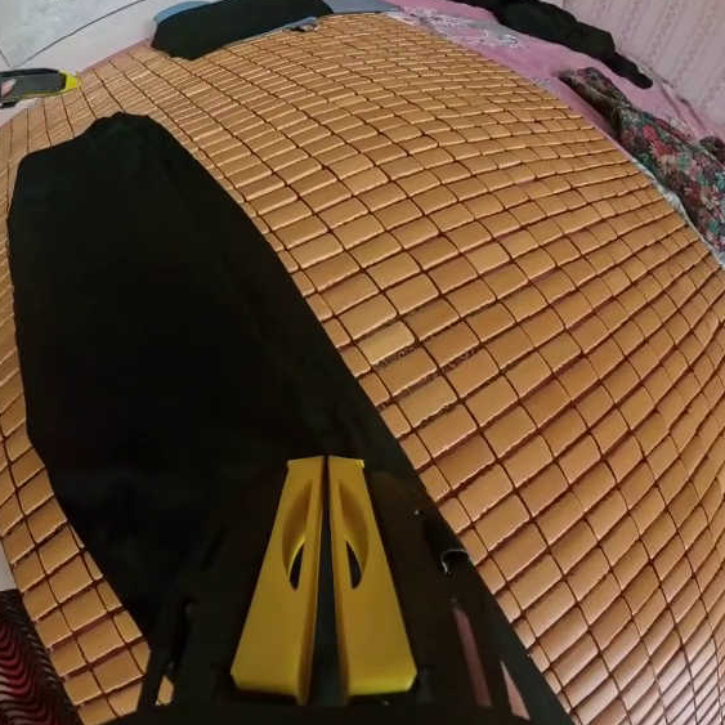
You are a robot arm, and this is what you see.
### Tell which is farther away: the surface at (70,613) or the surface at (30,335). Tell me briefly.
The surface at (30,335).

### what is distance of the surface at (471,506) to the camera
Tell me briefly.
The surface at (471,506) sits about 21.0cm away.

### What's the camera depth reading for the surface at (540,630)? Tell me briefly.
I'd estimate 17.8cm.

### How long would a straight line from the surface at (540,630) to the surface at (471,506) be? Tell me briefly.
roughly 10.1cm

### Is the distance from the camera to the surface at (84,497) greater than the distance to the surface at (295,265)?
Nope

